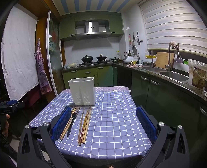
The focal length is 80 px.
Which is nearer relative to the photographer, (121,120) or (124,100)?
(121,120)

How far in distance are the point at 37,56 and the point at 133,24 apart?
2.25 meters

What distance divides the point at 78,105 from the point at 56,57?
1.55 meters

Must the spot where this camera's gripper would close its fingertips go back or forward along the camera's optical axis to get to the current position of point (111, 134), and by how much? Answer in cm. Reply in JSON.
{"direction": "forward", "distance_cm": 13.4}

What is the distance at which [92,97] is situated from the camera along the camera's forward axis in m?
0.45

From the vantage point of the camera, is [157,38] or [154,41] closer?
[157,38]

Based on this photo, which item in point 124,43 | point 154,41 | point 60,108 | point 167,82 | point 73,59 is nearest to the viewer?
point 60,108

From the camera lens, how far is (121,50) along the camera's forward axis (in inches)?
89.24

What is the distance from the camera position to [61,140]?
0.752 ft

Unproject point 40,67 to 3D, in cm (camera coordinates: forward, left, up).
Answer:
(104.3, 107.6, 31.0)

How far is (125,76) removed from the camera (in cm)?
139.1

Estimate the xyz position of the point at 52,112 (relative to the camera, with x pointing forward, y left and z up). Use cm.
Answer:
(40.6, 31.2, -16.9)

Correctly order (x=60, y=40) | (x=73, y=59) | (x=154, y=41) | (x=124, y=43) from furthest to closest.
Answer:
(x=73, y=59) > (x=124, y=43) > (x=60, y=40) > (x=154, y=41)

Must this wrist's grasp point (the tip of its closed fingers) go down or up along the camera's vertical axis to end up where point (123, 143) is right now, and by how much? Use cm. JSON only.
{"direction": "down", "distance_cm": 16.7}

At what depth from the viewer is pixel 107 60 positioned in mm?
2398

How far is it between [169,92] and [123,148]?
2.024ft

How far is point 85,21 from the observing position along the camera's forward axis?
1.66 meters

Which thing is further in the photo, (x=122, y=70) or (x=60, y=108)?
(x=122, y=70)

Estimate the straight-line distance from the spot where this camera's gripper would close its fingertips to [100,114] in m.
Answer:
0.28

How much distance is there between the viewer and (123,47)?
82.52 inches

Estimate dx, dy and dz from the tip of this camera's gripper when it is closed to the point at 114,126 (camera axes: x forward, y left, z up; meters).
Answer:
(0.172, -0.050, -0.137)

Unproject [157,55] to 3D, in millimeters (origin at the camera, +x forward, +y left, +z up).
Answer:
(1106, -976, 536)

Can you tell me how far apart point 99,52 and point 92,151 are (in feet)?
8.02

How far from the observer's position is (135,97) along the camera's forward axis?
1.16 m

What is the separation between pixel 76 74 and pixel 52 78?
0.70 meters

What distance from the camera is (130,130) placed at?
0.27m

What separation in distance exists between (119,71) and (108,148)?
5.001ft
